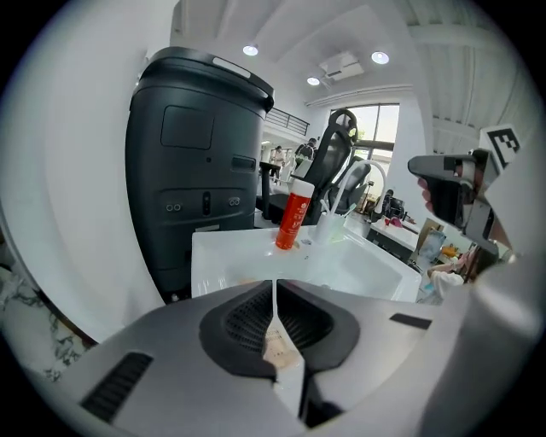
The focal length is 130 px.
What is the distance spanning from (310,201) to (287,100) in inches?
249.36

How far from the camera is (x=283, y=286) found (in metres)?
0.096

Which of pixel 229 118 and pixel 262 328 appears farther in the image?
pixel 229 118

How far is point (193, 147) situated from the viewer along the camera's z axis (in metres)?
0.332

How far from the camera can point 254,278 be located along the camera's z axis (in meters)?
0.303

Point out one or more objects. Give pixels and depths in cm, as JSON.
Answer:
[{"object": "red bottle", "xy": [295, 218], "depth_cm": 35.0}, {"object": "dark cabinet", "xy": [200, 161], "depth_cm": 36.8}]

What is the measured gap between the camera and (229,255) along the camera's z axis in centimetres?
31.2

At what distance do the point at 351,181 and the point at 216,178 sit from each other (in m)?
1.258

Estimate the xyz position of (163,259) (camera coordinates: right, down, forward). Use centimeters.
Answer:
(-42.0, 15.5, 39.8)

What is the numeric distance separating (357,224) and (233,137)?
3.247m

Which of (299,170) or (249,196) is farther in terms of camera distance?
(299,170)

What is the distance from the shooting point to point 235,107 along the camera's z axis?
0.359 metres

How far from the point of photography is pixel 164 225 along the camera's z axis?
1.194ft

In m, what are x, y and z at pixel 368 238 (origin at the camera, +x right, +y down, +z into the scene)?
(0.817, 0.163, 0.961)

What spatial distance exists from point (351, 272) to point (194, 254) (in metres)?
0.606

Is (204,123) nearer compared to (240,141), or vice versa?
(204,123)

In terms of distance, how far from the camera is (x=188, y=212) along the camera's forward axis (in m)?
0.404

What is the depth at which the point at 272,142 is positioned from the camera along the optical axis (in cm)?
529.9
